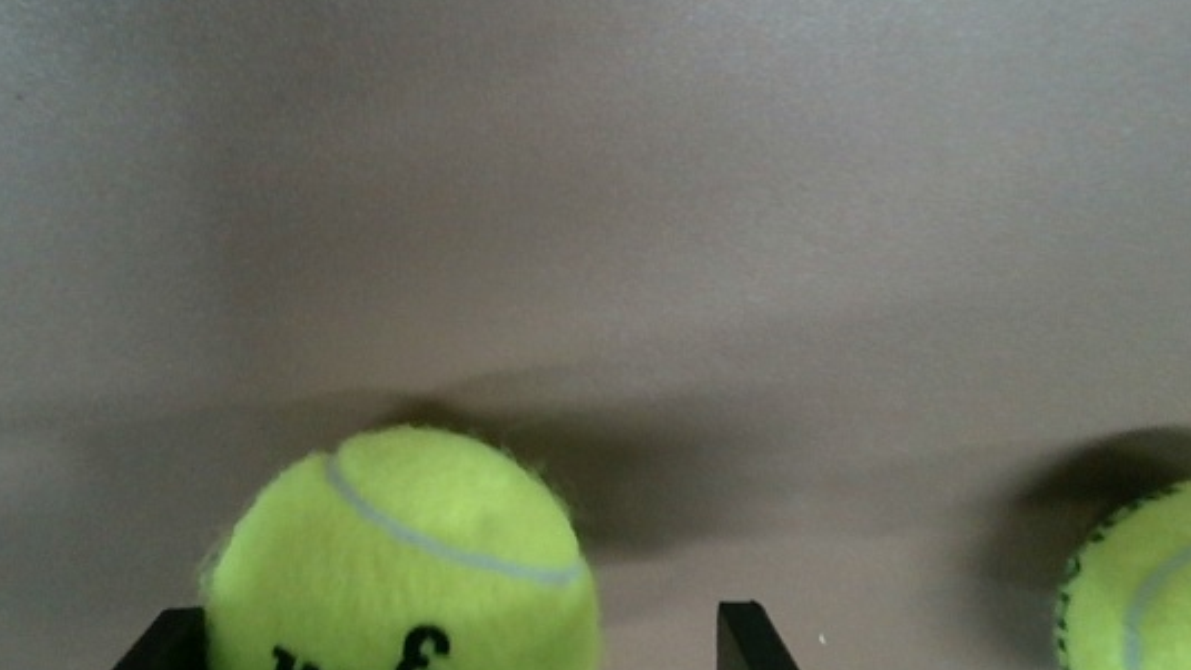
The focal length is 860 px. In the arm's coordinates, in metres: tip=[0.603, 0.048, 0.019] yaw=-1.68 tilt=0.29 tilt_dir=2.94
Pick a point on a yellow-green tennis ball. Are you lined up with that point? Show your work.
Yellow-green tennis ball: at (408, 642)
Spot straight below the gripper: (464, 622)
Gap right in the picture: about -0.004 m
Gap up in the picture: about 0.028 m (as if seen from straight overhead; perspective puts the point's pixel below the landing spot)
Picture right, in the arm's axes = (cos(yaw), sin(yaw)) = (cos(-1.68), sin(-1.68)) = (-0.109, -0.994)
Picture up, in the arm's axes = (-sin(yaw), cos(yaw)) = (0.994, -0.109)
Move = gap right * picture right + gap up * picture up = -0.004 * (-0.109, -0.994) + 0.028 * (0.994, -0.109) = (0.028, 0.001) m
New position = tip + move = (0.603, 0.048) + (0.028, 0.001) = (0.631, 0.049) m
Length of the move = sqrt(0.028^2 + 0.001^2) = 0.028 m
Lined up (within 0.02 m)? 0.028 >= 0.02, so no
